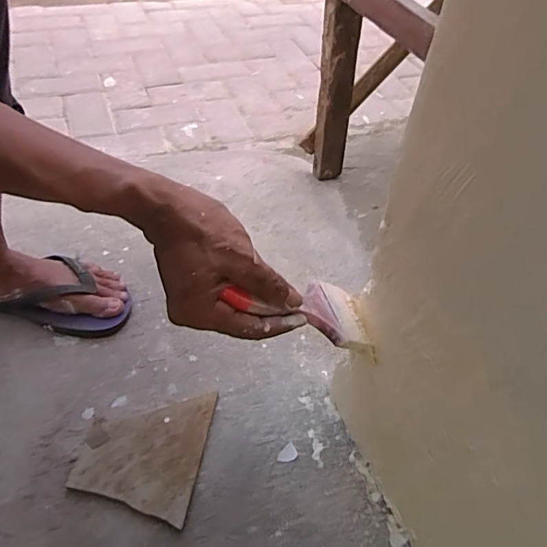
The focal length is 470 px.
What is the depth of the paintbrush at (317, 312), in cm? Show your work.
Edges: (219, 295), (375, 352)
Real size across the view ~ 13.5 cm
Apparent size = sqrt((375 - 219)**2 + (352 - 295)**2) = 166 px
Depth = focal length * real size / apparent size = 470 * 13.5 / 166 = 38.2 cm
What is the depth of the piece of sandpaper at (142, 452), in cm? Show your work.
Edges: (214, 391), (165, 521)
Real size across the view ~ 15.4 cm
Apparent size = sqrt((214 - 165)**2 + (521 - 391)**2) = 139 px
Depth = focal length * real size / apparent size = 470 * 15.4 / 139 = 52.1 cm
